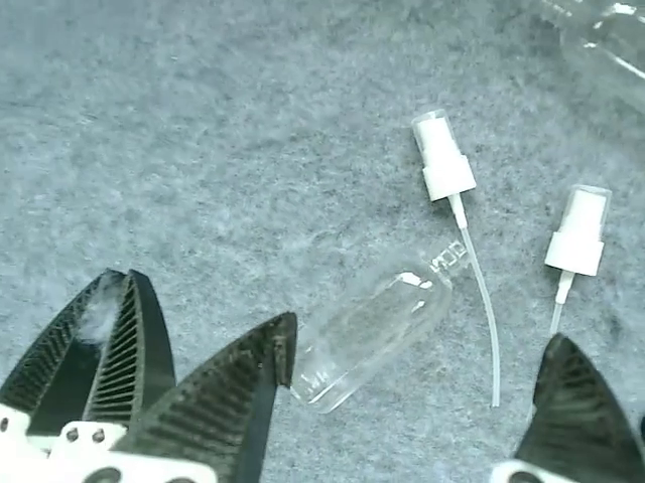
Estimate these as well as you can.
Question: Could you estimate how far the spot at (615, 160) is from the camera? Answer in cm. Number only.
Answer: 21.9

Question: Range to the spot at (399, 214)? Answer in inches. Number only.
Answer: 9.4

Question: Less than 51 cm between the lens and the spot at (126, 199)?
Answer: yes

